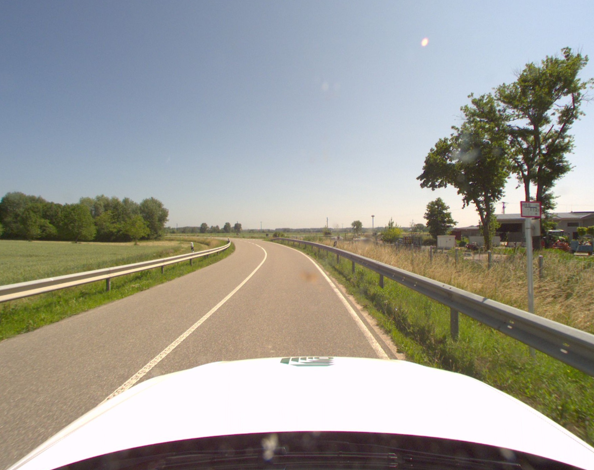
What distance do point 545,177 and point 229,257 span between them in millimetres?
28396

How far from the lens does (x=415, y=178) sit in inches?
1457

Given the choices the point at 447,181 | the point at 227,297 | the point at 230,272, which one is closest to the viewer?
the point at 227,297

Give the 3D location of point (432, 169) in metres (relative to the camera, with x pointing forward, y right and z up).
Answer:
(35.88, 15.02, 7.10)

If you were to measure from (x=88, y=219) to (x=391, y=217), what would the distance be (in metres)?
71.4

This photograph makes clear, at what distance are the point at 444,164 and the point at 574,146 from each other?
10763 millimetres

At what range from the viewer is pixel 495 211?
38043 millimetres

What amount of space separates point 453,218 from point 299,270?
2128 inches

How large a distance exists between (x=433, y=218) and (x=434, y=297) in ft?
196

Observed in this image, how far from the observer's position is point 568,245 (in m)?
37.2

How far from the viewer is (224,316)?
6.42 meters

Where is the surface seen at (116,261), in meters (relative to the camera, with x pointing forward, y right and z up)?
(24.81, -13.60, -2.00)

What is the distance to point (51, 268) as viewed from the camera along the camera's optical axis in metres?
19.0

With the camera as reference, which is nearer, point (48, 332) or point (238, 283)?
point (48, 332)

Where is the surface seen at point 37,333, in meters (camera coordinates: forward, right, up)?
(5.72, -4.49, -1.68)

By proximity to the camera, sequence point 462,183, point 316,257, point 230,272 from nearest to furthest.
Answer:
point 230,272, point 316,257, point 462,183

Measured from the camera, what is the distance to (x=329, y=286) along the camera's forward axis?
9.45m

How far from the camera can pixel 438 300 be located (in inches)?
190

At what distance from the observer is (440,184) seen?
4167 centimetres

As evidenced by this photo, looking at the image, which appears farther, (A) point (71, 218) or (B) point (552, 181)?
(A) point (71, 218)

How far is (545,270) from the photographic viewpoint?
978 centimetres

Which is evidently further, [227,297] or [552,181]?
[552,181]

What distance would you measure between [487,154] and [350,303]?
3691 cm
